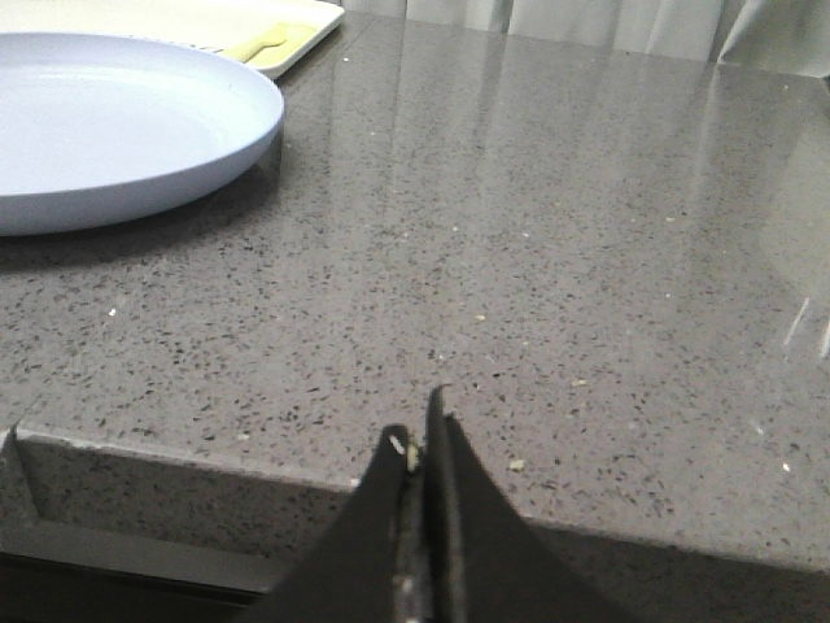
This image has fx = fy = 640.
camera depth of the plate @ (122, 129) (centimetres) = 35.0
the plate @ (122, 129) L-R distance from jaws (centimetres) = left 16.2
Cam view up-or-down from the gripper's centerline for the plate @ (122, 129) = up
